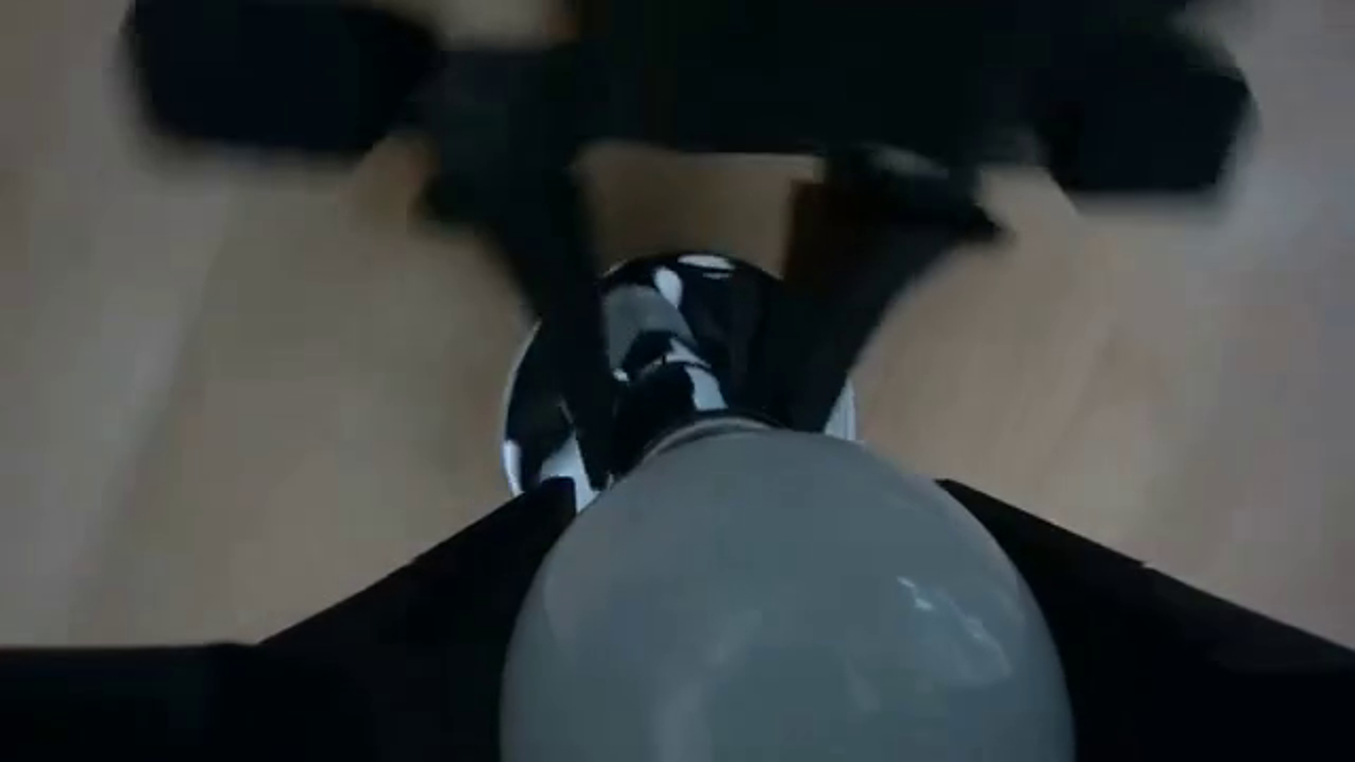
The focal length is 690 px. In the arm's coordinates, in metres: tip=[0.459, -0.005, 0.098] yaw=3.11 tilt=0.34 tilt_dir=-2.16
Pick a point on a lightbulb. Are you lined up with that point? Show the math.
Lightbulb: pixel (784, 604)
Where the gripper would land: (750, 501)
Offset right in the image ≈ -0.009 m (as if seen from straight overhead; perspective puts the point's pixel right of the landing spot)
Offset up in the image ≈ 0.001 m
Image right, in the arm's axes = (cos(yaw), sin(yaw)) = (cos(3.11), sin(3.11)) = (-1.000, 0.032)
Image up, in the arm's axes = (-sin(yaw), cos(yaw)) = (-0.032, -1.000)
Move = offset right * image right + offset up * image up = -0.009 * (-1.000, 0.032) + 0.001 * (-0.032, -1.000) = (0.009, -0.001) m
Goal = tip + move = (0.459, -0.005) + (0.009, -0.001) = (0.468, -0.006) m
Distance to move = sqrt(0.009^2 + (-0.001)^2) = 0.009 m
Lined up (within 0.02 m)? 0.009 < 0.02, so yes
